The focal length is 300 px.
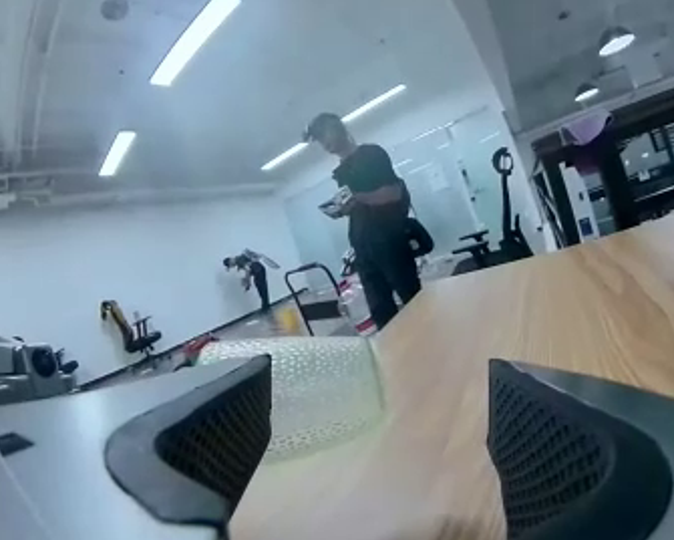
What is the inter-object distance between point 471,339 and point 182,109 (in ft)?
15.353

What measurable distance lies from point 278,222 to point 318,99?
9.744 ft

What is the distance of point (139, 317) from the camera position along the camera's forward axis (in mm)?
4738

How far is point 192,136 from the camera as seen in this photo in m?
4.344

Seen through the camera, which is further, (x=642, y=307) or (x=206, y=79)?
(x=206, y=79)

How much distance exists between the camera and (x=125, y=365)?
14.476 ft

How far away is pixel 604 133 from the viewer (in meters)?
0.491

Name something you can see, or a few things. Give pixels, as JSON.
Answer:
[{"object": "cup", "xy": [314, 393]}]

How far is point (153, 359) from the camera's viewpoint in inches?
183.76

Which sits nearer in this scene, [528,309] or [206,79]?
[528,309]

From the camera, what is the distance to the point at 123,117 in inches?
135.04

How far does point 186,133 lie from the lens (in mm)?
4249

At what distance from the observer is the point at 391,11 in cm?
276.8

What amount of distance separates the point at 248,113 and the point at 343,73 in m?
1.584

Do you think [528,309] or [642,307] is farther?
[528,309]

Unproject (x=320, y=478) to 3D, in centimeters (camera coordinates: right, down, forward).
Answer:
(-1.7, 16.8, 22.9)

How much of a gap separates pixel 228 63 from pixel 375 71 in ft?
7.034

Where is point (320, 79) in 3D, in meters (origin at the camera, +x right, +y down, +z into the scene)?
(-0.303, -2.753, 3.909)
